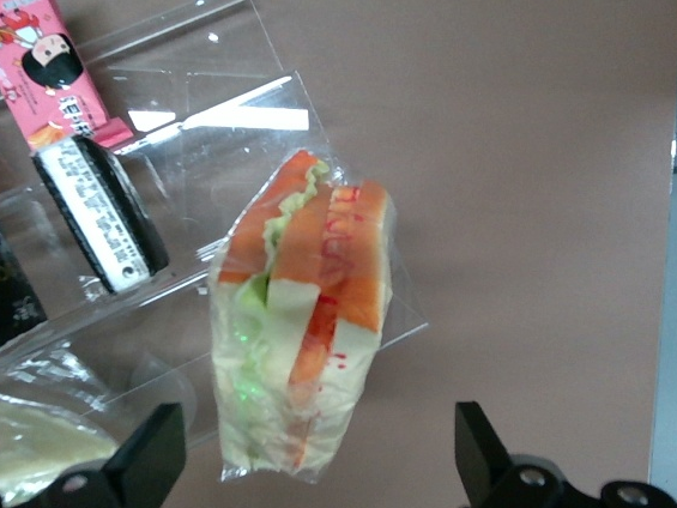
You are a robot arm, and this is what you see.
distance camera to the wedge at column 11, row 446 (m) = 0.185
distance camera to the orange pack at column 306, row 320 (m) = 0.145
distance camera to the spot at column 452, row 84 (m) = 0.375
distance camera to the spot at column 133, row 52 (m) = 0.342
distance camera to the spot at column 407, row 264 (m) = 0.385
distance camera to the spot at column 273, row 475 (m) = 0.387
